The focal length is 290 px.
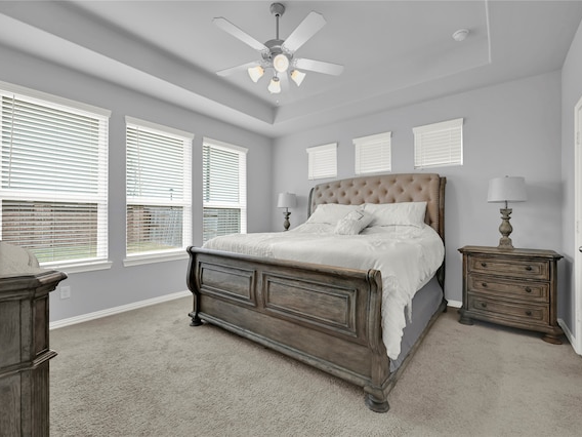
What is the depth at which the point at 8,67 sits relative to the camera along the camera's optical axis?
283 cm

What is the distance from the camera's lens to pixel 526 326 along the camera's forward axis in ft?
8.80

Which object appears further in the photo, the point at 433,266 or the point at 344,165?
the point at 344,165

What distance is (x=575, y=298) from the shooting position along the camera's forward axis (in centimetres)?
247

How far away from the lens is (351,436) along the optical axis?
1.52 metres

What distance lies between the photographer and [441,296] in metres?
3.43

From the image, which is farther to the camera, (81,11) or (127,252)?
(127,252)

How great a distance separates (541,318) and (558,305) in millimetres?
614

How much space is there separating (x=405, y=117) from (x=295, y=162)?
209cm

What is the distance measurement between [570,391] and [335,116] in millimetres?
4006

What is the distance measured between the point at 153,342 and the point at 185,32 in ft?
10.2

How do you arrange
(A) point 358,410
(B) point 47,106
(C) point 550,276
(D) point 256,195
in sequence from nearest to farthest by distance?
1. (A) point 358,410
2. (C) point 550,276
3. (B) point 47,106
4. (D) point 256,195

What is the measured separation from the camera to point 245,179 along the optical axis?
530cm

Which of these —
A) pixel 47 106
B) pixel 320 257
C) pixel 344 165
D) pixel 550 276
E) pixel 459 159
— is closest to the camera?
pixel 320 257

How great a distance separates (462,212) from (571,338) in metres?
1.61

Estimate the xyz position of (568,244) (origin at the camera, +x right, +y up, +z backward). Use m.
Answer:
(2.77, -0.26, -2.78)

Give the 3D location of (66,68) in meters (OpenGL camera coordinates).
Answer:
(-2.43, 1.63, -3.18)

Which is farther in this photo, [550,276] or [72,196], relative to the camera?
[72,196]

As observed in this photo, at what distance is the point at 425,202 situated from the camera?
12.0ft

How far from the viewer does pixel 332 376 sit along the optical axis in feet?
6.80

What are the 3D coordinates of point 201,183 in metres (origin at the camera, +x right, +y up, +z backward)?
(-1.39, 0.55, -4.52)

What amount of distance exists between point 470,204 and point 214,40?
358cm

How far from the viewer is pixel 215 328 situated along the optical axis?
3006mm
